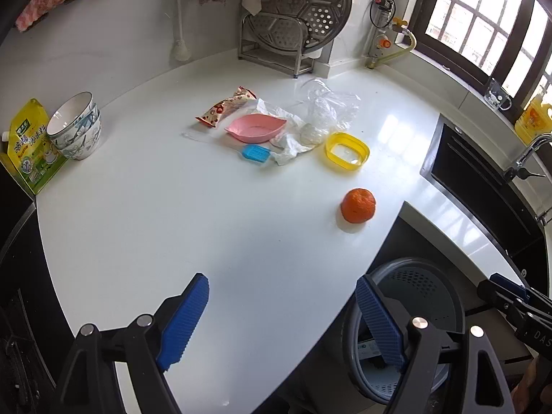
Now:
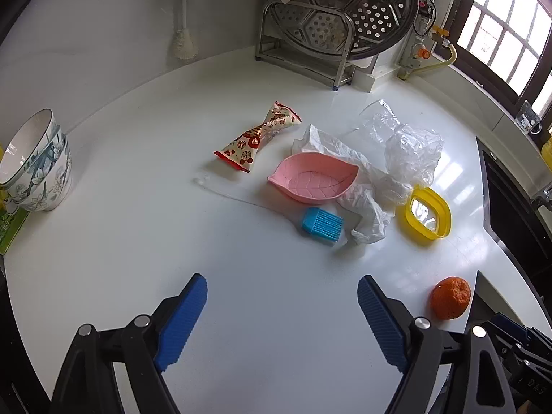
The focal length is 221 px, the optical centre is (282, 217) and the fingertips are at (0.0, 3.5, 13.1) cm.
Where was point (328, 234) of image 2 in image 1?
[258, 158]
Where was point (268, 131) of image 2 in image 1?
[230, 104]
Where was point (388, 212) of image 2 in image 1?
[304, 146]
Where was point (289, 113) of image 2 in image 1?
[246, 93]
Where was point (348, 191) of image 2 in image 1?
[278, 135]
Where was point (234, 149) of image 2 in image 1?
[208, 115]
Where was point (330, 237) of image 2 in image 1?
[259, 159]
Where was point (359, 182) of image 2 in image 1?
[287, 130]
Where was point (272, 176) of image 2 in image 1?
[228, 128]
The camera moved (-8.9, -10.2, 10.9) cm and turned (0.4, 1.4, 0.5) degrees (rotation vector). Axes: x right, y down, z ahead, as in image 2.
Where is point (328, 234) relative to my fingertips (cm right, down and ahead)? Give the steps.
Match in image 1: (258, 158)
Lens distortion: small
Without the rotation = (258, 158) rotated by (-0.4, -1.4, -0.5) degrees = (252, 160)
Disparity in x = 252 − 328 = -76 px
Pixels from centre = 252 − 282 = -30 px
Depth = (focal length × move right − pixels from centre × move ahead) ÷ disparity = (221 × (-8.9) − (-30) × 10.9) ÷ (-76) = (-1966.9 − (-327)) ÷ (-76) = -1639.9 ÷ (-76) = 21.6 cm
Right of the camera = (x − centre x) × depth ÷ focal length = (328 − 282) × 21.6 ÷ 221 = 4.5 cm
Down from the camera = (y − centre y) × depth ÷ focal length = (234 − 217) × 21.6 ÷ 221 = 1.7 cm
Offset = (right, down, depth) − fingertips = (4.5, 1.7, 21.6) − (0.0, 3.5, 13.1) = (4.5, -1.8, 8.5) cm
If I closed now, would that point be between the fingertips? no
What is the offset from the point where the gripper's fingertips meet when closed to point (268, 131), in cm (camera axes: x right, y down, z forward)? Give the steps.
Match in image 1: (230, 104)
Lens distortion: too large to triangulate
Depth by eye ≈ 24.2 cm
Right of the camera ≈ -1.7 cm
Down from the camera ≈ -10.0 cm
Offset = (right, down, depth) − fingertips = (-1.7, -10.0, 24.2) − (0.0, 3.5, 13.1) = (-1.7, -13.5, 11.1) cm
If I closed now, would that point be between the fingertips? no
